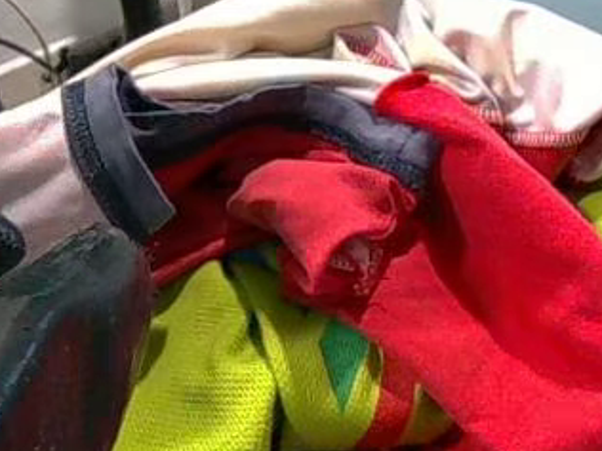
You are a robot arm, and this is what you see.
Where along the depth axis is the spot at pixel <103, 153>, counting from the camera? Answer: 242mm
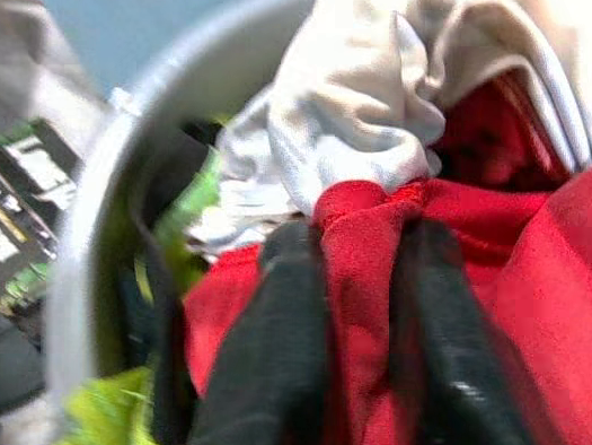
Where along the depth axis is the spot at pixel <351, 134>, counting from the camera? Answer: 105mm
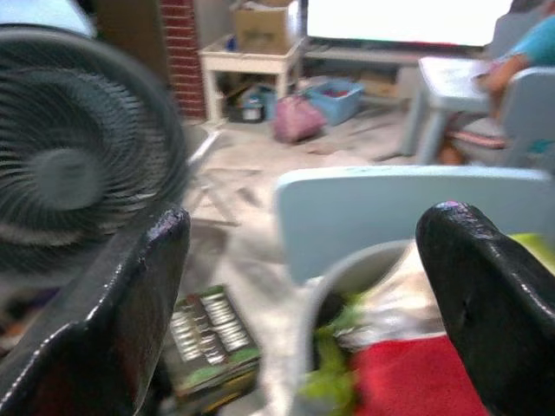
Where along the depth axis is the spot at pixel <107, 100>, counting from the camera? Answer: 360mm
